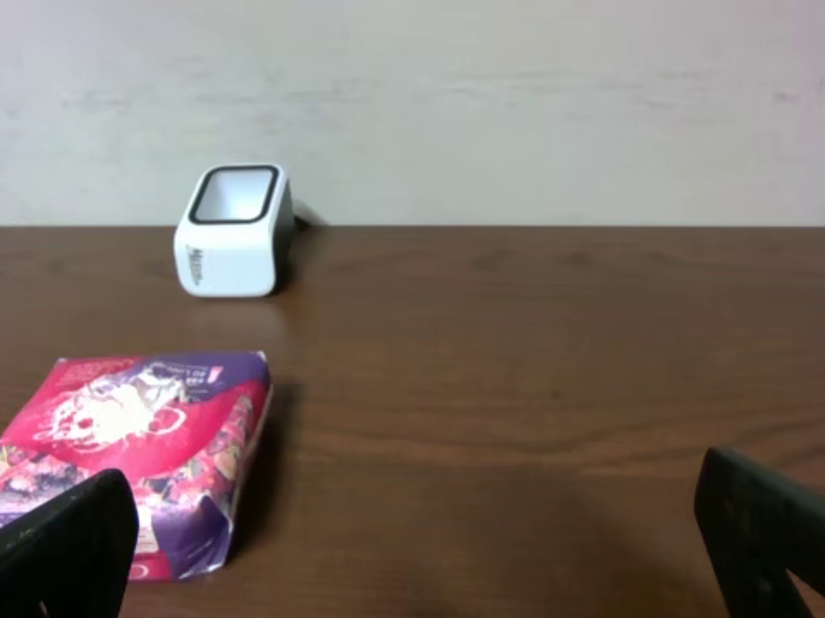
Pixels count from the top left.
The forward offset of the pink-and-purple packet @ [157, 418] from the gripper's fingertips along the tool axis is 6.3 inches.
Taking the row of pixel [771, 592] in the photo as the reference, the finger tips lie above it.
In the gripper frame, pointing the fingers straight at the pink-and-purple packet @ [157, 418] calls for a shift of 4.9 inches left and 3.8 inches down.
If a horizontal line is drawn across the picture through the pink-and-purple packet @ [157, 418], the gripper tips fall below it.
